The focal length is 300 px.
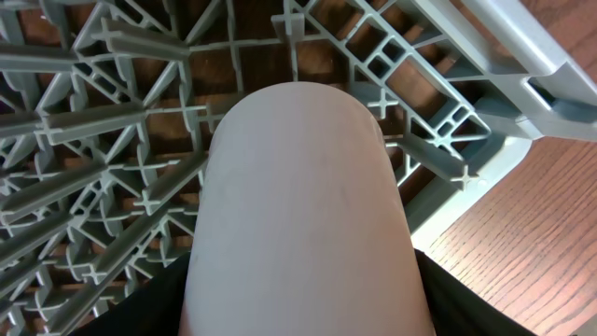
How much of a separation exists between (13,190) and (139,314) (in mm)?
247

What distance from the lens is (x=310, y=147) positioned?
0.08m

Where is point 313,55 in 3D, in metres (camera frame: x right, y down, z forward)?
(0.013, -0.076, 0.208)

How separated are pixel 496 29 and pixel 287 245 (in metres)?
0.12

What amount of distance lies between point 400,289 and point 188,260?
2.28 inches

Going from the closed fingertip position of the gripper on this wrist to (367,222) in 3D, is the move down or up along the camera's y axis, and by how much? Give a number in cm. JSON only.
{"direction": "up", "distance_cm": 2.1}

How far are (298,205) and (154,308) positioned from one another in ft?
0.13

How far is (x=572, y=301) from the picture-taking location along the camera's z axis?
269 millimetres

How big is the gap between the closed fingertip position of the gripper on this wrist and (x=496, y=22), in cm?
12.0

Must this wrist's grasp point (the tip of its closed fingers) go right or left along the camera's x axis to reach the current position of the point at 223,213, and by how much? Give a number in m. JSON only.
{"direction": "left", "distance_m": 0.018}

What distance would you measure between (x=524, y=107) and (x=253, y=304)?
6.64 inches

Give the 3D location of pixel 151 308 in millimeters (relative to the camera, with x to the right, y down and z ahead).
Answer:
(-32, 31, 66)

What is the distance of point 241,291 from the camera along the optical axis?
2.54 inches

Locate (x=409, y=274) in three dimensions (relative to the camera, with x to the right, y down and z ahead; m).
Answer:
(0.028, 0.027, 0.074)

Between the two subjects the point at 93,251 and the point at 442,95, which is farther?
the point at 93,251

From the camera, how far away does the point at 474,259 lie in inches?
10.09

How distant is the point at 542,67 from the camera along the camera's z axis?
0.390 feet

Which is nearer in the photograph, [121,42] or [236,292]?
[236,292]

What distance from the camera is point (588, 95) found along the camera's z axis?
124 millimetres

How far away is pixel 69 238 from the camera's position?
23.8 cm

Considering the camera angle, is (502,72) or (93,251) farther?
(93,251)

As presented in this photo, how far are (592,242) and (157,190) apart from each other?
13.29 inches

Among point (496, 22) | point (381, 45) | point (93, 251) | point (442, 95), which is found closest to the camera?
point (496, 22)

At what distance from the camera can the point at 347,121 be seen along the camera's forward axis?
9.1 centimetres

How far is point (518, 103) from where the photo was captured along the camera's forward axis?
0.16 metres

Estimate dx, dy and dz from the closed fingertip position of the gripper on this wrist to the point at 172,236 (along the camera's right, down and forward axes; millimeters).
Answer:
(-98, 21, 146)

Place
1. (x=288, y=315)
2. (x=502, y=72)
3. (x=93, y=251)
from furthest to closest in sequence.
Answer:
1. (x=93, y=251)
2. (x=502, y=72)
3. (x=288, y=315)
